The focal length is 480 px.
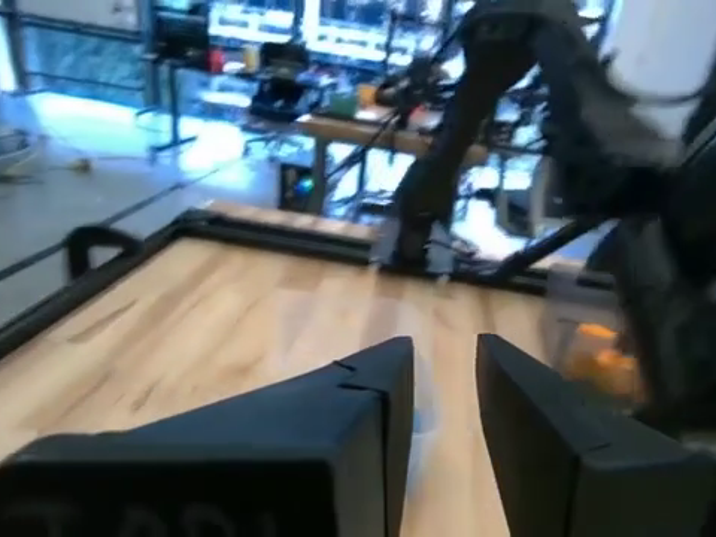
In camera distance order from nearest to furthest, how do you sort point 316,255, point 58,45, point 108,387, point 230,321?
1. point 108,387
2. point 230,321
3. point 316,255
4. point 58,45

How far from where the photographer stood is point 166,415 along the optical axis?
44.1 cm

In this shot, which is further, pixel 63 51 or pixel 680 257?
pixel 63 51

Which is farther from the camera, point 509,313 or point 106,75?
point 106,75

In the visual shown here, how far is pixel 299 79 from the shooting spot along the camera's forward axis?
3535 millimetres

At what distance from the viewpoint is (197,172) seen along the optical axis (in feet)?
12.328

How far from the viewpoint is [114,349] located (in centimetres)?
51.5

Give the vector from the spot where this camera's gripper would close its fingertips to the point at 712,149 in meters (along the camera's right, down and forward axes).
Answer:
(0.158, -0.080, 0.118)

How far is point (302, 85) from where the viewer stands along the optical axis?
3.549 meters

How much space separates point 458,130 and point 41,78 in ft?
16.715

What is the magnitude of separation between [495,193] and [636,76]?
2.325 metres

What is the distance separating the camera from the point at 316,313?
0.623m

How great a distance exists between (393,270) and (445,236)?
0.334 feet

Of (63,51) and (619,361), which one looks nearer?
(619,361)

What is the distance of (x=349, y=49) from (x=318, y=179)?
7.164 ft

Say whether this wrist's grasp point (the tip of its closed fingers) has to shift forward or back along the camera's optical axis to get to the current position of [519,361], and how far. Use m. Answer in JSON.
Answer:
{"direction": "back", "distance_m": 0.022}

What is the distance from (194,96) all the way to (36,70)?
1.411 m

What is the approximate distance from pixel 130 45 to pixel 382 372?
16.485 ft

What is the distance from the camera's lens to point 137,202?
3.173 metres

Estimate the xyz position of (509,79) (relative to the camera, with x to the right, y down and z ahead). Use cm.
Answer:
(16.1, -20.0, 50.1)

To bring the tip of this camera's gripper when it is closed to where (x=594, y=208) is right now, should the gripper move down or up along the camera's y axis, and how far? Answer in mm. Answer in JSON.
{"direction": "up", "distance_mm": 59}

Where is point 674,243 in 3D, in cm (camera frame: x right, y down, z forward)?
(17.0, -1.3, 24.5)

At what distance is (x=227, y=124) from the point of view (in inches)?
173.53

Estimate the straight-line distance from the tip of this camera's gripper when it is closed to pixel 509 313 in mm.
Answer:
607

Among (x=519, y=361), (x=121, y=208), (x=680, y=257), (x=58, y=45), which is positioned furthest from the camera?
(x=58, y=45)

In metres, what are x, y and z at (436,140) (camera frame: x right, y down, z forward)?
(0.104, -0.167, 0.628)

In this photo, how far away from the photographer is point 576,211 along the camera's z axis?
312 millimetres
